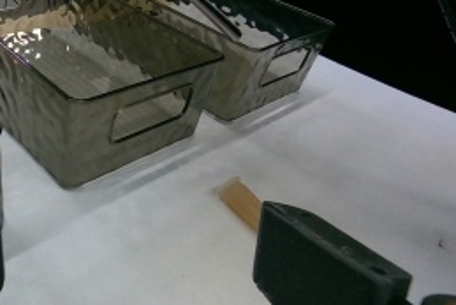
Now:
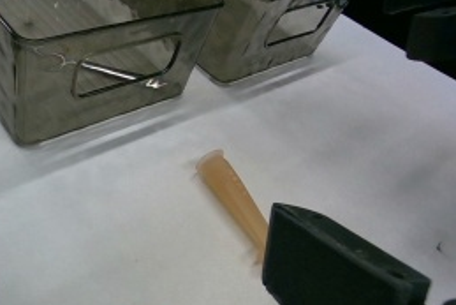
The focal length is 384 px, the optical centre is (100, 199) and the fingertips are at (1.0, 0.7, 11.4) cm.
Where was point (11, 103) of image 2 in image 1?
[59, 152]
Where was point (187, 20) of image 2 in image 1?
[196, 73]
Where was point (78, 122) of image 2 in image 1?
[112, 165]
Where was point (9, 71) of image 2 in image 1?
[58, 126]
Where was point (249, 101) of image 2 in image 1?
[252, 134]
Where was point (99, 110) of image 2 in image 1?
[129, 152]
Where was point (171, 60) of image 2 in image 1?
[185, 106]
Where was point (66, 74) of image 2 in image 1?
[105, 125]
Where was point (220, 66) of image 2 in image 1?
[223, 107]
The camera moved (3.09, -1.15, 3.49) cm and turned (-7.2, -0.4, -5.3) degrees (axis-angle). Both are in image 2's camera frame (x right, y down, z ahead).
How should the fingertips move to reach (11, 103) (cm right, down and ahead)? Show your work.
In image 1: (59, 152)
Lens distortion: small
Without the rotation = (59, 152) rotated by (7.2, 0.4, 5.3) degrees = (68, 99)
Disparity in x = 68 − 11 = 57 px
Pixels from centre = 68 − 100 = -32 px
Depth = (focal length × move right − pixels from centre × move ahead) ÷ disparity = (384 × 3.09 − (-32) × 3.49) ÷ 57 = (1186.56 − (-111.68)) ÷ 57 = 1298.24 ÷ 57 = 22.8 cm
Right of the camera = (x − centre x) × depth ÷ focal length = (11 − 100) × 22.8 ÷ 384 = -5.3 cm
Down from the camera = (y − centre y) × depth ÷ focal length = (103 − 199) × 22.8 ÷ 384 = -5.7 cm
Offset = (right, down, depth) − fingertips = (-5.3, -5.7, 22.8) − (1.0, 0.7, 11.4) = (-6.3, -6.4, 11.4) cm
If I closed now, would that point be between the fingertips? no
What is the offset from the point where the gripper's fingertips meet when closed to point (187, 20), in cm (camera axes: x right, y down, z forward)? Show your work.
In image 1: (196, 73)
Lens distortion: small
Without the rotation = (196, 73) rotated by (7.2, 0.4, 5.3) degrees = (218, 27)
Disparity in x = 218 − 187 = 31 px
Pixels from centre = 218 − 100 = 118 px
Depth = (focal length × move right − pixels from centre × move ahead) ÷ disparity = (384 × 3.09 − 118 × 3.49) ÷ 31 = (1186.56 − 411.82) ÷ 31 = 774.74 ÷ 31 = 25.0 cm
Right of the camera ≈ 5.8 cm
Down from the camera ≈ -11.8 cm
Offset = (right, down, depth) − fingertips = (5.8, -11.8, 25.0) − (1.0, 0.7, 11.4) = (4.8, -12.5, 13.6) cm
If I closed now, would that point be between the fingertips? no
